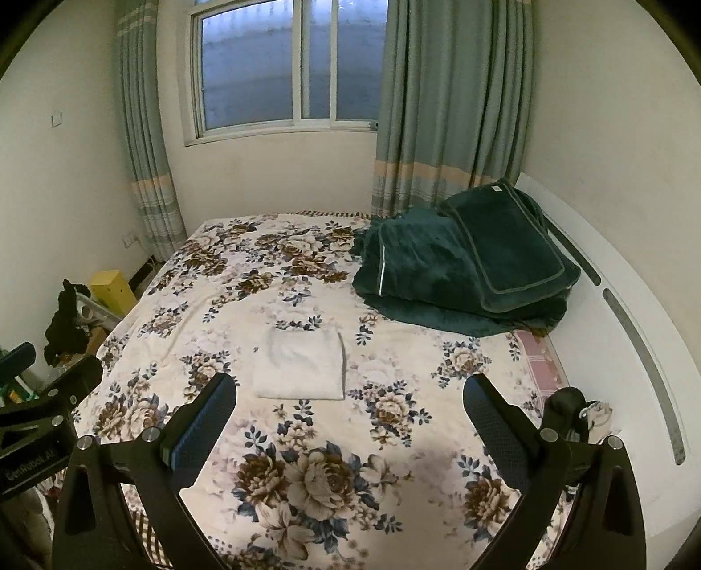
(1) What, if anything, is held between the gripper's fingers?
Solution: Nothing
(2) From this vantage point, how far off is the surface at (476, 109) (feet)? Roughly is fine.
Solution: 4 feet
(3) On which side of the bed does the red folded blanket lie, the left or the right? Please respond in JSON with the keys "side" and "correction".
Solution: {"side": "right", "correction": "The folded blanket is dark green, not red."}
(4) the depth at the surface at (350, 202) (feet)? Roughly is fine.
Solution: 5 feet
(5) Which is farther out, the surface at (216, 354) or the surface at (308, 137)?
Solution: the surface at (308, 137)
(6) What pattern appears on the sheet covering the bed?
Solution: A floral pattern
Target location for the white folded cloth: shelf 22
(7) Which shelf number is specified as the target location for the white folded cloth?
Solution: The specified target location is shelf 22.
